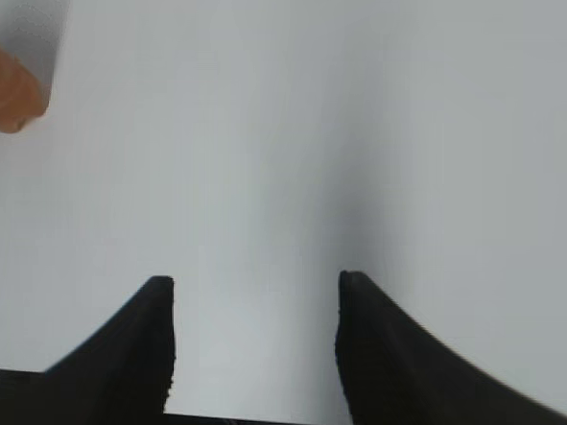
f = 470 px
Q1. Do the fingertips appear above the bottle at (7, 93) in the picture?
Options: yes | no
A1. no

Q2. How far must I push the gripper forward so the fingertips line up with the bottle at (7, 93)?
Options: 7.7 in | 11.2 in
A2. 11.2 in

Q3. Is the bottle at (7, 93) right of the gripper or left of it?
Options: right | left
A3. left

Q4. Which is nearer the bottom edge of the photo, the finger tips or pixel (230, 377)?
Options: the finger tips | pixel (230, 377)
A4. pixel (230, 377)

